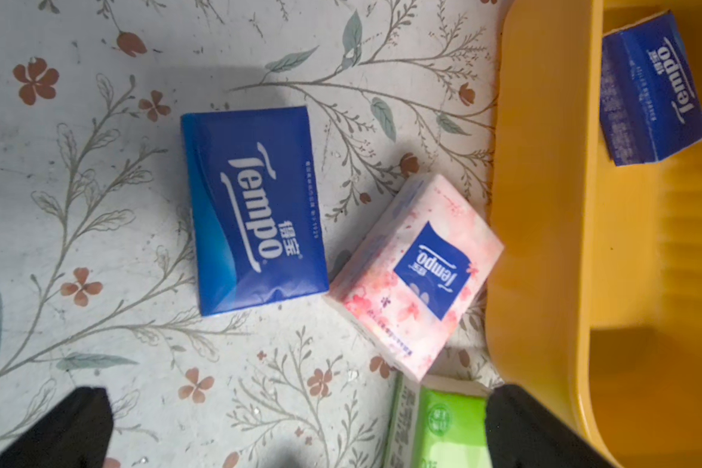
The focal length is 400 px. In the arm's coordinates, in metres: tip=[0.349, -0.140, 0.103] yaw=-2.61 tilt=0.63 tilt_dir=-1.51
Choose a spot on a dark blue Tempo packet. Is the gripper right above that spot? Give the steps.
Dark blue Tempo packet: at (262, 264)
Spot straight below the gripper: (229, 316)
Gap right in the picture ~ 0.008 m
Gap up in the picture ~ 0.025 m
Picture right, in the arm's axes = (cos(yaw), sin(yaw)) = (cos(-2.61), sin(-2.61)) = (-0.862, -0.507)
Picture up, in the arm's axes = (-sin(yaw), cos(yaw)) = (0.507, -0.862)
Move = gap right * picture right + gap up * picture up = 0.008 * (-0.862, -0.507) + 0.025 * (0.507, -0.862) = (0.006, -0.026) m
Target = tip + move = (0.349, -0.140) + (0.006, -0.026) = (0.355, -0.166) m
Distance to move = sqrt(0.006**2 + (-0.026)**2) = 0.027 m
Lined up (within 0.02 m)? 0.027 >= 0.02, so no
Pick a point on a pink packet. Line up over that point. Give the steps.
Pink packet: at (413, 277)
Spot straight below the gripper: (229, 316)
Gap right in the picture ~ 0.075 m
Gap up in the picture ~ 0.016 m
Picture right, in the arm's axes = (cos(yaw), sin(yaw)) = (cos(-2.61), sin(-2.61)) = (-0.862, -0.507)
Picture up, in the arm's axes = (-sin(yaw), cos(yaw)) = (0.507, -0.862)
Move = gap right * picture right + gap up * picture up = 0.075 * (-0.862, -0.507) + 0.016 * (0.507, -0.862) = (-0.057, -0.052) m
Target = tip + move = (0.349, -0.140) + (-0.057, -0.052) = (0.292, -0.192) m
Distance to move = sqrt((-0.057)**2 + (-0.052)**2) = 0.077 m
Lined up before the move (within 0.02 m)? 0.077 >= 0.02, so no
